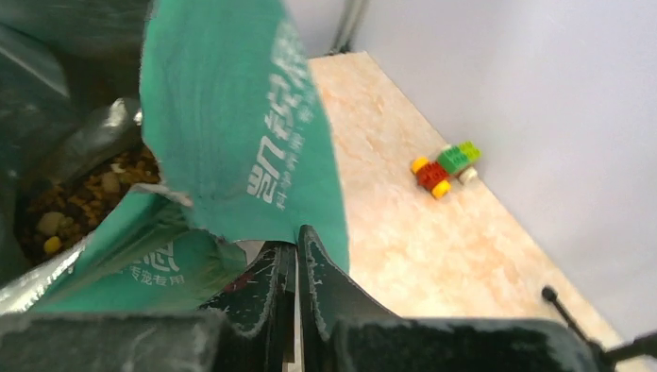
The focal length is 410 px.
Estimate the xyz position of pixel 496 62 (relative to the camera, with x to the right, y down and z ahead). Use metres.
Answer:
(0.235, -0.173, 0.578)

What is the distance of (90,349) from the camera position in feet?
0.102

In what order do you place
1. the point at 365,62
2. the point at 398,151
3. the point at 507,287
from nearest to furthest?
the point at 507,287
the point at 398,151
the point at 365,62

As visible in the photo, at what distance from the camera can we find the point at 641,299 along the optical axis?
0.518m

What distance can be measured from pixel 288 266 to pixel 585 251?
0.575 metres

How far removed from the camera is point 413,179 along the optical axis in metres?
0.610

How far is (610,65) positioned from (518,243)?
25.6cm

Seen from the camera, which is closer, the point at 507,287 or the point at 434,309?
the point at 434,309

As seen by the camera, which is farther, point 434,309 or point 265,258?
point 434,309

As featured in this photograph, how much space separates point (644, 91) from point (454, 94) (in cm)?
24.7

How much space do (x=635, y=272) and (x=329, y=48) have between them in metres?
0.603

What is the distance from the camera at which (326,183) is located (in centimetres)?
14.9

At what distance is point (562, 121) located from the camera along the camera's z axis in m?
0.531

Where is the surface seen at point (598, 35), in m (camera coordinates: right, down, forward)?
(0.306, -0.171, 0.472)

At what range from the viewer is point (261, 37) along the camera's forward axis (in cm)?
12.5

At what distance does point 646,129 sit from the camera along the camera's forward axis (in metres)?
0.463

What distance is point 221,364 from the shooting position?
36 millimetres

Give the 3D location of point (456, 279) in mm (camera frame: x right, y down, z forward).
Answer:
(161, 117, 525)

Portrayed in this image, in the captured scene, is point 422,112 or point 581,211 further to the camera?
point 422,112

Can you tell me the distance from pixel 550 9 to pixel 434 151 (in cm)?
24.7

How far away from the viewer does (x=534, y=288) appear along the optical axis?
555 millimetres

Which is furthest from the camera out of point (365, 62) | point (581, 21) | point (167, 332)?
point (365, 62)

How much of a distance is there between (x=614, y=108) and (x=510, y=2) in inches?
7.31
